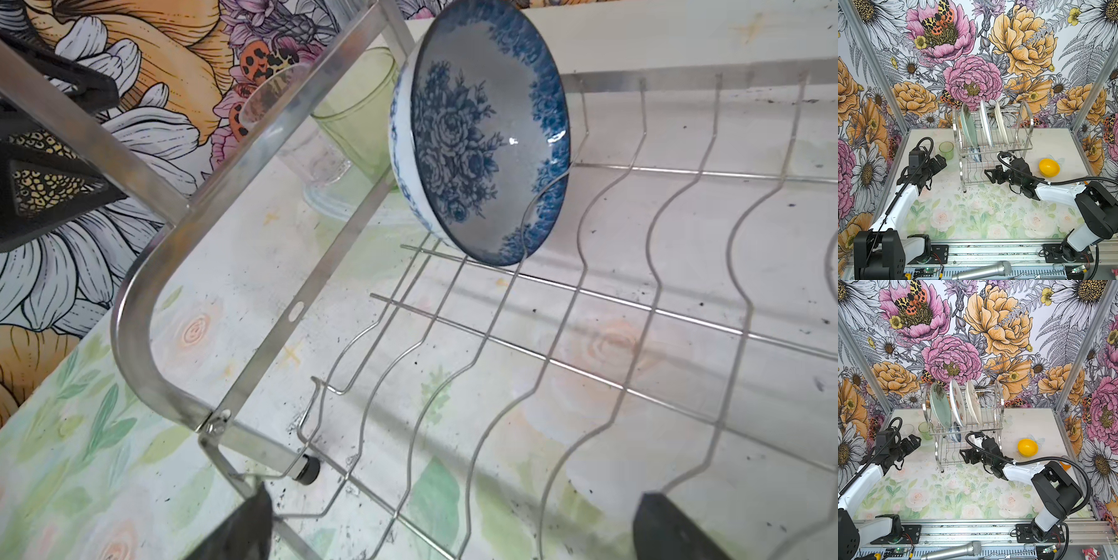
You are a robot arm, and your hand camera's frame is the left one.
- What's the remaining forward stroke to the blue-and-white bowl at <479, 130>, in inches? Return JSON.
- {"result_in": 8.0}
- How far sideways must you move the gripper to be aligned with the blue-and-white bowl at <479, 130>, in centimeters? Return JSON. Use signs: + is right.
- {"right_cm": 1.8}
